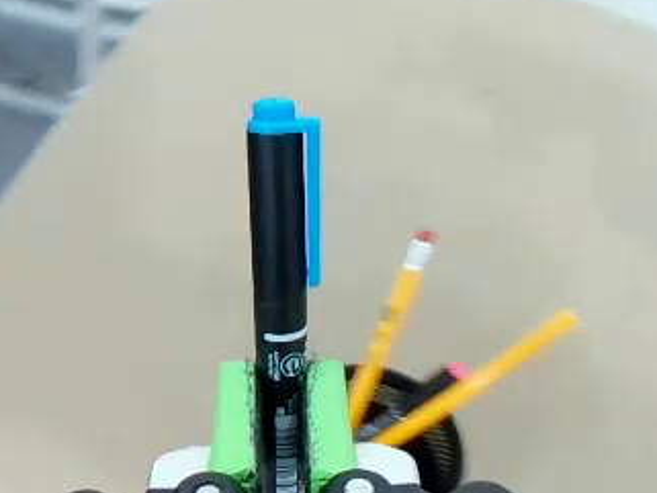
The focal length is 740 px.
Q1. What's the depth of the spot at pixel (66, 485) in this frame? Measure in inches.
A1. 13.6 in

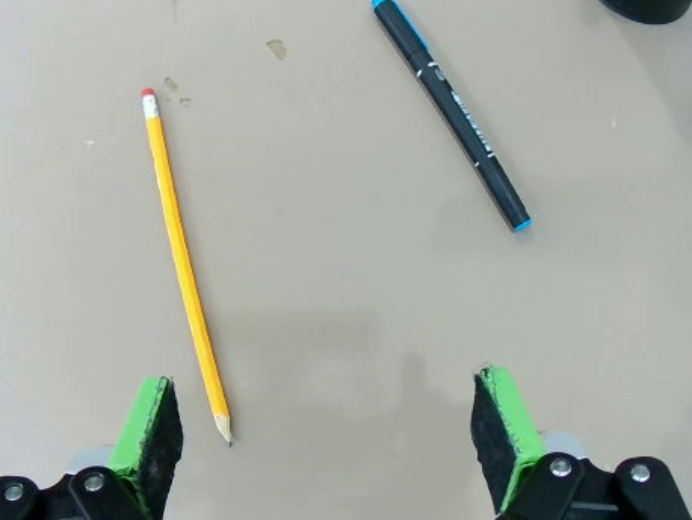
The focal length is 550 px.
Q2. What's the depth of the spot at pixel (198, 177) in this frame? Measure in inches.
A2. 10.2 in

